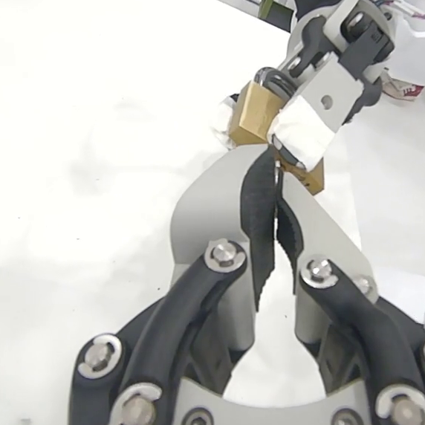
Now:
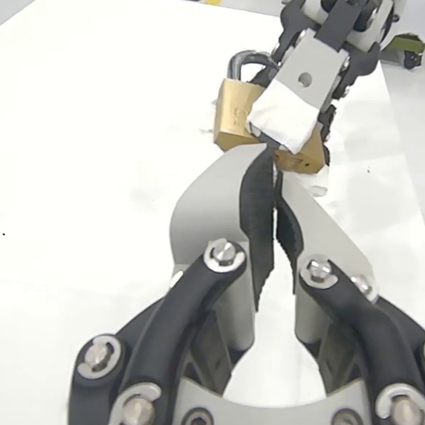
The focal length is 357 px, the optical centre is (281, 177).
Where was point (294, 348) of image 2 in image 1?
hidden
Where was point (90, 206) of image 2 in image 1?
[23, 175]
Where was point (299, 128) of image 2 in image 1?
[315, 148]
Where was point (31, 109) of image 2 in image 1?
out of view
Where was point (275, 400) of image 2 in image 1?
hidden
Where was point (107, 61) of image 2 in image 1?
[60, 16]
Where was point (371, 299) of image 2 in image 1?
on the gripper
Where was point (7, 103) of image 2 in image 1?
out of view
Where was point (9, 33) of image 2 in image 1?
out of view
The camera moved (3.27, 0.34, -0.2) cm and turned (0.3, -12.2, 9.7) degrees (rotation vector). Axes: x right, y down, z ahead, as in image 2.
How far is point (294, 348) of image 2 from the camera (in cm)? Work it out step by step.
Match in image 1: hidden, so can't triangulate
Estimated depth ≈ 26.4 cm
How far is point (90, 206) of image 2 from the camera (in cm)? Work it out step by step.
Match in image 1: (23, 175)
Lens distortion: too large to triangulate
Estimated depth ≈ 32.2 cm
